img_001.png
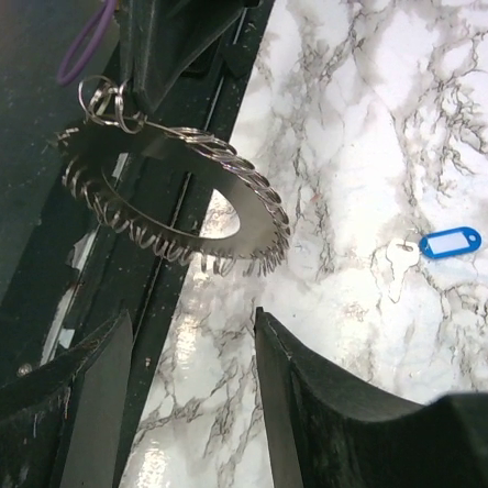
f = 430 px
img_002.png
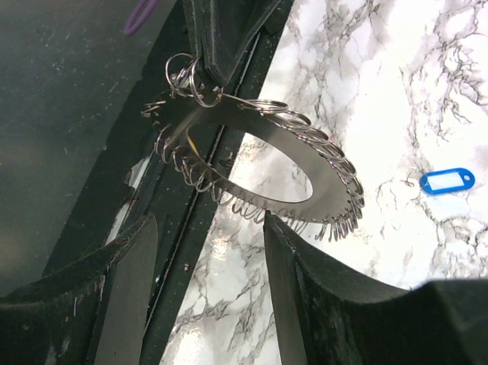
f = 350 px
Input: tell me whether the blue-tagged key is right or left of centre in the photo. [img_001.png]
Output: right
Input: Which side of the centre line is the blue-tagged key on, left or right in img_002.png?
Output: right
